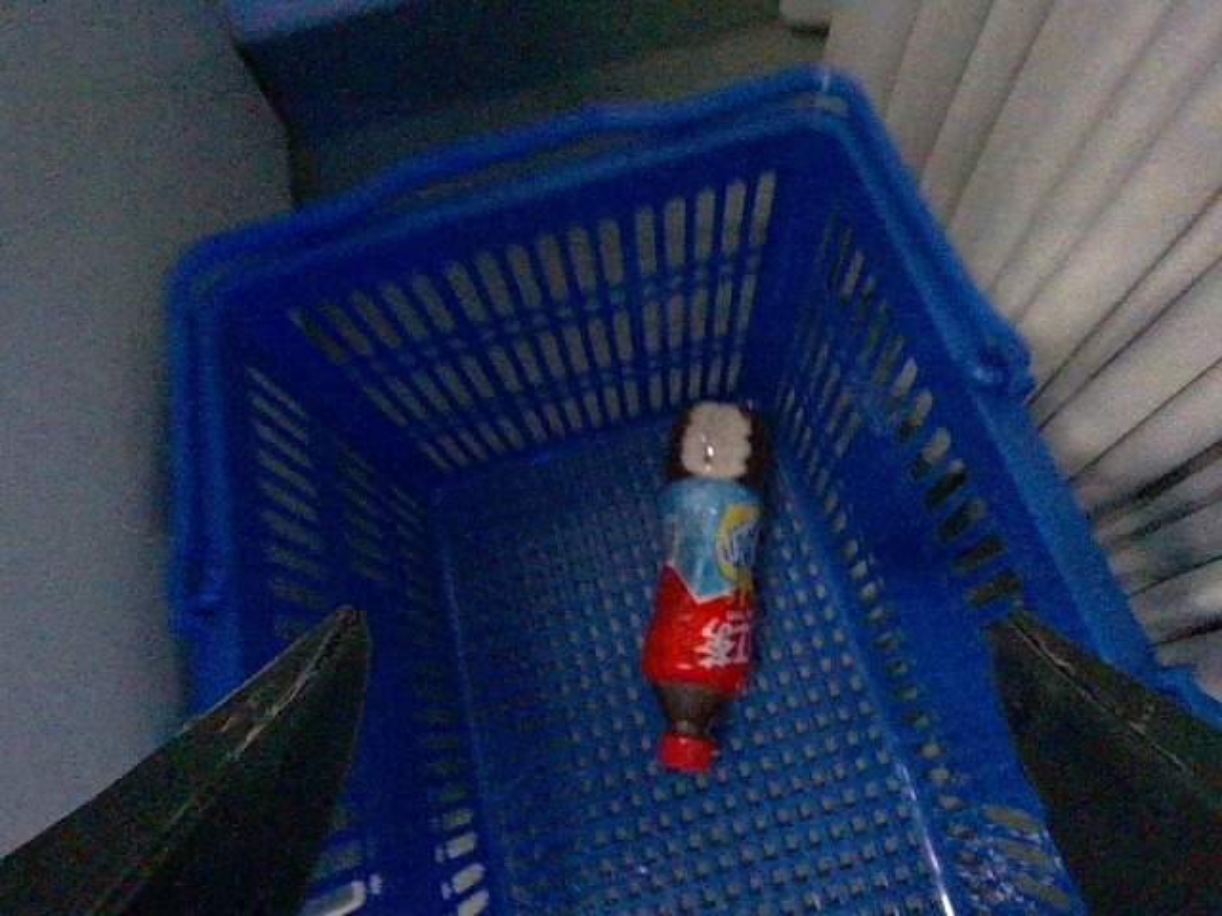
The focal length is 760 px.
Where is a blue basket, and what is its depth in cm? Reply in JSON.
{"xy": [434, 367], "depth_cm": 43.7}
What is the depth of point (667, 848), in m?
0.458
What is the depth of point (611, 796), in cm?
47.0
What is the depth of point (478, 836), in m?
0.460
